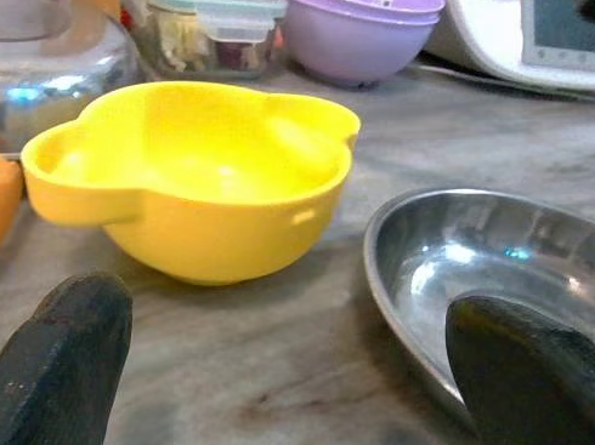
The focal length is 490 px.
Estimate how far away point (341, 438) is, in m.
0.149
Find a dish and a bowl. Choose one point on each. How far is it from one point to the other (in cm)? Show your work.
Dish: pixel (506, 263), depth ≈ 22.2 cm
Bowl: pixel (192, 180), depth ≈ 23.6 cm
Gap across the image ≈ 15.0 cm
Depth gap = 23.6 - 22.2 = 1.4 cm
Total distance = sqrt(gap across the image^2 + depth gap^2) = sqrt(15.0^2 + 1.4^2) = 15.1 cm
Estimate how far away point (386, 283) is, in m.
0.195
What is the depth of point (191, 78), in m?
0.367
